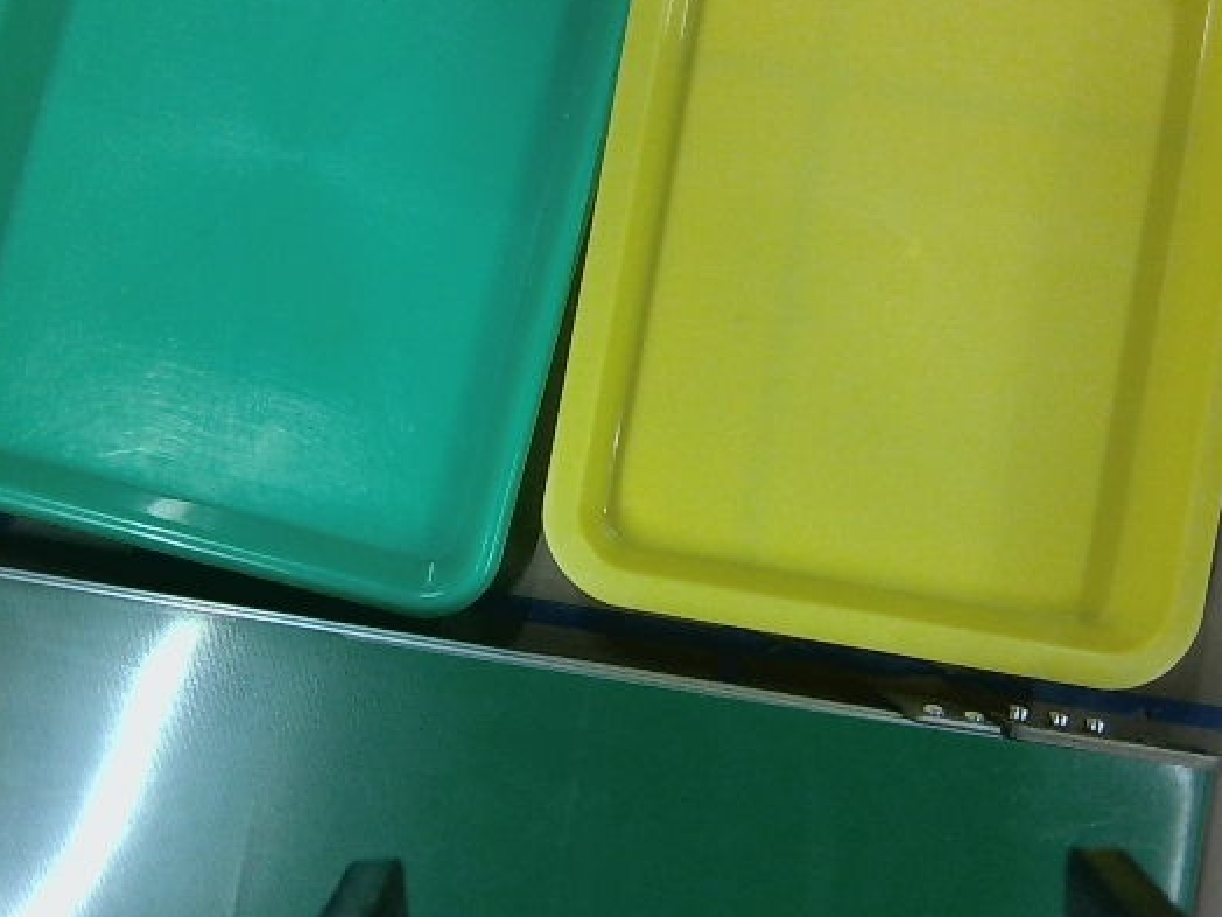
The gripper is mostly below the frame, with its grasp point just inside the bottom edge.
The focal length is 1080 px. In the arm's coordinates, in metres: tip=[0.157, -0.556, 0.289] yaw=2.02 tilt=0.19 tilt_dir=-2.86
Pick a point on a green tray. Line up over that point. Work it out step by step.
Green tray: at (204, 374)
Where the gripper would land: (666, 701)
Offset right in the picture ≈ -0.185 m
Offset up in the picture ≈ 0.130 m
Picture right, in the arm's axes = (cos(yaw), sin(yaw)) = (cos(2.02), sin(2.02)) = (-0.434, 0.901)
Picture up, in the arm's axes = (-sin(yaw), cos(yaw)) = (-0.901, -0.434)
Move = offset right × picture right + offset up × picture up = -0.185 × (-0.434, 0.901) + 0.130 × (-0.901, -0.434) = (-0.037, -0.223) m
Goal = tip + move = (0.157, -0.556) + (-0.037, -0.223) = (0.120, -0.779) m
Length of the move = √((-0.037)² + (-0.223)²) = 0.226 m
Lined up before moving (within 0.02 m)? 0.226 ≥ 0.02, so no
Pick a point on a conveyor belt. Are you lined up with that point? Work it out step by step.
Conveyor belt: at (96, 745)
Where the gripper would land: (666, 701)
Offset right in the picture ≈ -0.199 m
Offset up in the picture ≈ -0.010 m
Picture right, in the arm's axes = (cos(yaw), sin(yaw)) = (cos(2.02), sin(2.02)) = (-0.434, 0.901)
Picture up, in the arm's axes = (-sin(yaw), cos(yaw)) = (-0.901, -0.434)
Move = offset right × picture right + offset up × picture up = -0.199 × (-0.434, 0.901) + (-0.010) × (-0.901, -0.434) = (0.095, -0.175) m
Goal = tip + move = (0.157, -0.556) + (0.095, -0.175) = (0.252, -0.731) m
Length of the move = √(0.095² + (-0.175)²) = 0.199 m
Lined up (within 0.02 m)? 0.199 ≥ 0.02, so no
